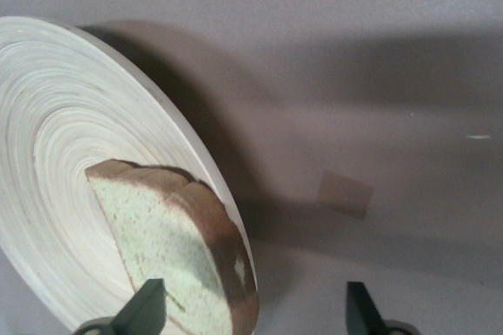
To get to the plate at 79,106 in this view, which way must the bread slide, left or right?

Left

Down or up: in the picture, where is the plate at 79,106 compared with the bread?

Up

